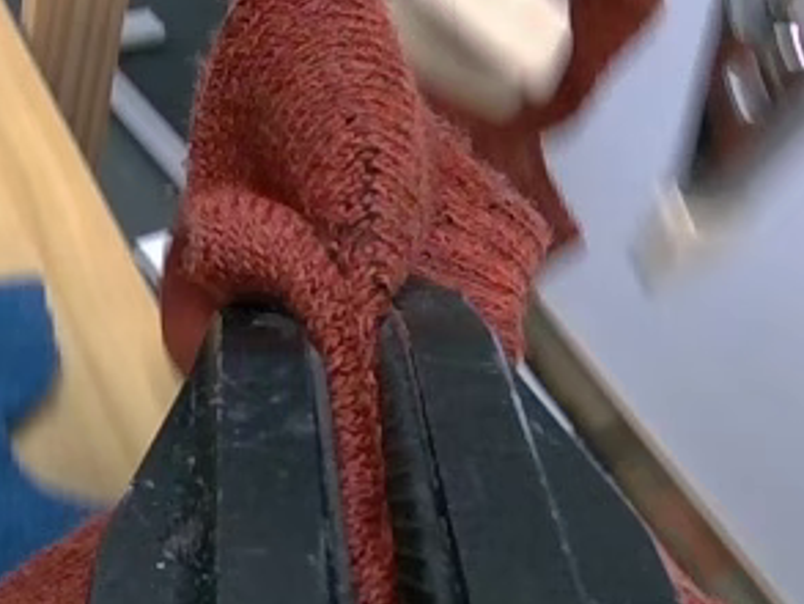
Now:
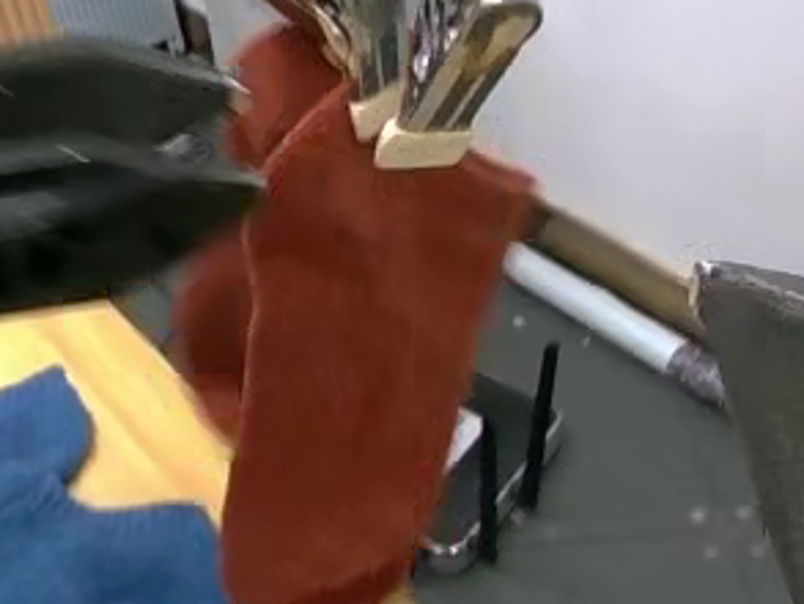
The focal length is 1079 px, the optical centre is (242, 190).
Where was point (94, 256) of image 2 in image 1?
moved
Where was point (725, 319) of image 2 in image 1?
on the gripper
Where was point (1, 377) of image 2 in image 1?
out of view
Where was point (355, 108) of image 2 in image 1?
moved
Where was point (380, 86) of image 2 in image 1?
moved
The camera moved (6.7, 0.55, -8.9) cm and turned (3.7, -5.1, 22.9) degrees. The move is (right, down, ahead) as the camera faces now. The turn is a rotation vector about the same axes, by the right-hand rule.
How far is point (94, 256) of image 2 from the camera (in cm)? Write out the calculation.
Match in image 1: it moved, so can't triangulate
Depth ≈ 16.5 cm
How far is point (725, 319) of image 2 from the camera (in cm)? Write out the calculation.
Match in image 1: it moves with the camera, so can't triangulate
Depth ≈ 10.2 cm
